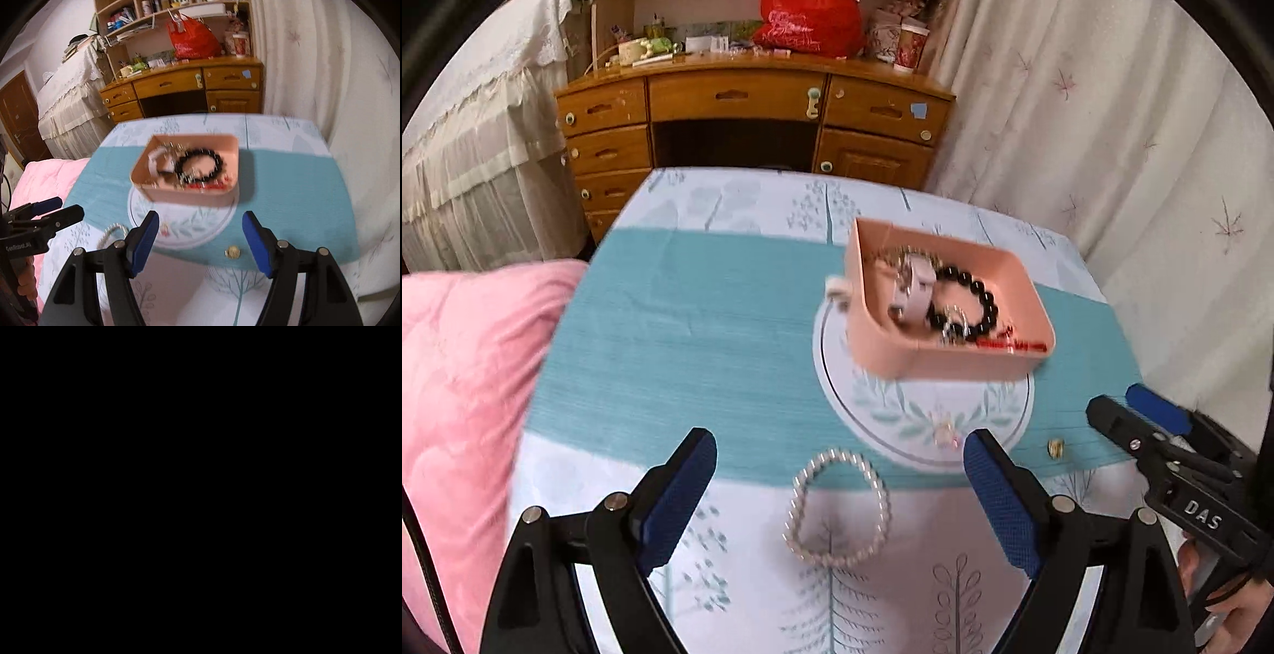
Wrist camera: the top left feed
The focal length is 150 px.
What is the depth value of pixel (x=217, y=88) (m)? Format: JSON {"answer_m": 0.824}
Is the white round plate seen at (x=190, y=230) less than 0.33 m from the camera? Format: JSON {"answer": true}
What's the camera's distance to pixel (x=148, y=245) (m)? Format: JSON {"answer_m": 0.087}
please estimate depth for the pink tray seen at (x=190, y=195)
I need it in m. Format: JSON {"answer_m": 0.215}
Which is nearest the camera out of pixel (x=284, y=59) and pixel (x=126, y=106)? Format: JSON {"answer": "pixel (x=284, y=59)"}
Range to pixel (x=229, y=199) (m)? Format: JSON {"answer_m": 0.222}
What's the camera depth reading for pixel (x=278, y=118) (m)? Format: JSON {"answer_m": 0.368}
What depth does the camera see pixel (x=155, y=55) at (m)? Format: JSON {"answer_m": 1.089}
